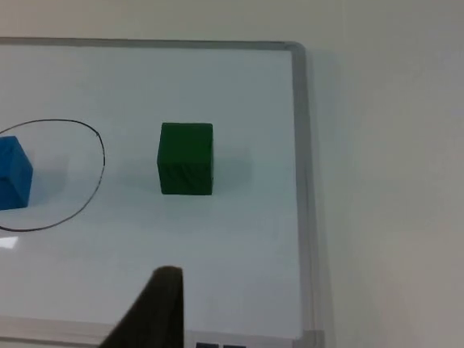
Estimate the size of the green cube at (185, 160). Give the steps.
Physical size ≈ 6.7 cm
Edge pixels: (185, 123), (185, 194)
Size in the image = 194 − 123 = 71 px
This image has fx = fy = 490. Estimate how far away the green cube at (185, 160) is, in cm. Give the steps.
Distance from the camera = focal length × physical size ÷ size in the image = 490 × 6.7 ÷ 71 = 46.2 cm
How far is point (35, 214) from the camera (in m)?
0.473
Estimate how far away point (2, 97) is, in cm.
58.7
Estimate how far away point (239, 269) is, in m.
0.423
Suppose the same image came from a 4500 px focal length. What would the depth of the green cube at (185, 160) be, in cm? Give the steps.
Distance from the camera = focal length × physical size ÷ size in the image = 4500 × 6.7 ÷ 71 = 424.6 cm
